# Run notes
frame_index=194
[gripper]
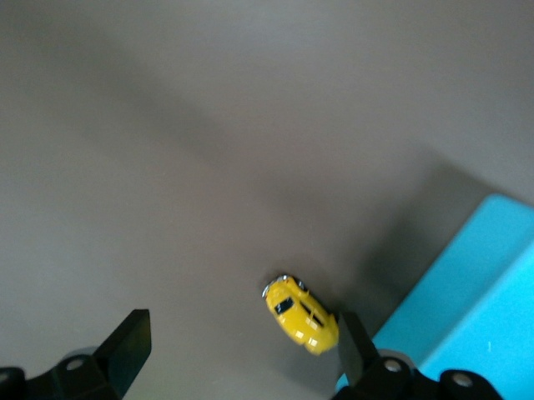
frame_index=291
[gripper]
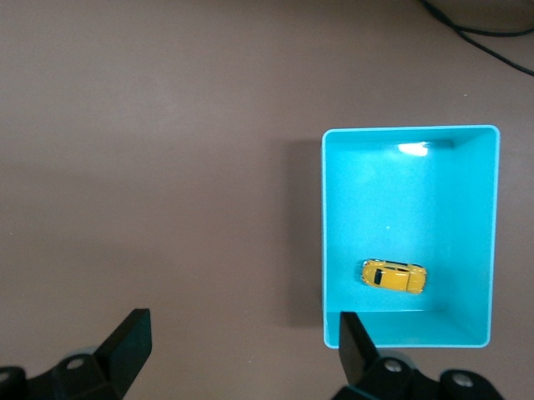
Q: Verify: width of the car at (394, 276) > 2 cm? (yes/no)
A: Yes.
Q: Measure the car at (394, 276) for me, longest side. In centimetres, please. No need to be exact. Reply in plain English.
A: Probably 10 cm.
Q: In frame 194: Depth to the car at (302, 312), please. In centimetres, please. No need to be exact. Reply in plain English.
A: Close to 35 cm.
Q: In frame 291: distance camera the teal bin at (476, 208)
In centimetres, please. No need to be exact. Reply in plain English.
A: 45 cm from the camera.
